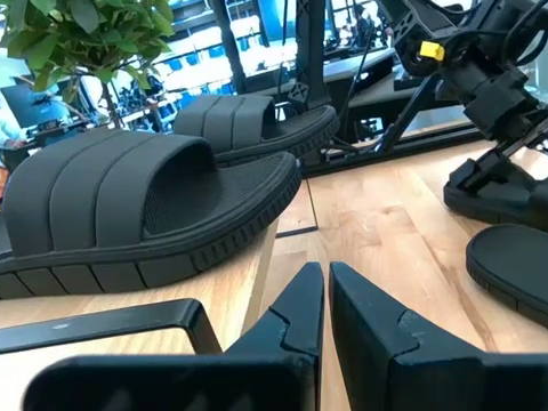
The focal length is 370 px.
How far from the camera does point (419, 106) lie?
26.38 inches

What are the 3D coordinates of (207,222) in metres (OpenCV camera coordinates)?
(-0.034, 0.009, 0.193)

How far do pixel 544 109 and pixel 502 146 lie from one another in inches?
2.06

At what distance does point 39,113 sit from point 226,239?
15.825ft

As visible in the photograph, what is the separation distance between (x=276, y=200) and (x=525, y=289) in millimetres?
214

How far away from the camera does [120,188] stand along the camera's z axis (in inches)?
7.68

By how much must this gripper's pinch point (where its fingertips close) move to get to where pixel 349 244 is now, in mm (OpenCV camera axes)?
(82, 29, 353)

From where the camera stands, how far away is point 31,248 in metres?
0.204

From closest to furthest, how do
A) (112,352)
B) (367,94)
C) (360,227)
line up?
(112,352), (360,227), (367,94)

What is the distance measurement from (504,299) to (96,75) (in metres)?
0.508

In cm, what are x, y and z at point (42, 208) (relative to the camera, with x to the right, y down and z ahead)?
(-12.2, 0.2, 19.8)

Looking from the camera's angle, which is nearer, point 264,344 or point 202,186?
point 264,344

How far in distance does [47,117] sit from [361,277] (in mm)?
4897

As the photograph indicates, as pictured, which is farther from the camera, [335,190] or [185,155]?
[335,190]

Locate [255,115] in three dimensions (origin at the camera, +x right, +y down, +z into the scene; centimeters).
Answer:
(-1.7, -8.0, 33.1)

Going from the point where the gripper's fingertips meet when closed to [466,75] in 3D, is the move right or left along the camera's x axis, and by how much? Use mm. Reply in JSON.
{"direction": "right", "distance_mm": 195}

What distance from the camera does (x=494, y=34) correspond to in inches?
14.73

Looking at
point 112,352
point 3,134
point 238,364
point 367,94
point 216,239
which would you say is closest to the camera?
point 238,364

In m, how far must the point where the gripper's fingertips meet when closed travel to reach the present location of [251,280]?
0.081

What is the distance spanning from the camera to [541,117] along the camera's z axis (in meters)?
0.365

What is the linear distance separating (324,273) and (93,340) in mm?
322

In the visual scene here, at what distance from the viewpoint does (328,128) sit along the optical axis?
1.026 feet

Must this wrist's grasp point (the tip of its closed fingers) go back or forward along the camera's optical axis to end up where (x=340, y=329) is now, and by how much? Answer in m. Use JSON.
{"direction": "back", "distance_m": 0.022}

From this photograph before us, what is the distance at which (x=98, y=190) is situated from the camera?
196 millimetres

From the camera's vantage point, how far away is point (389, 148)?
2.345 ft

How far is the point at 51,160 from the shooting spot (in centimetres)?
21.1

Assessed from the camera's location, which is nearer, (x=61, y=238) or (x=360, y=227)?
(x=61, y=238)
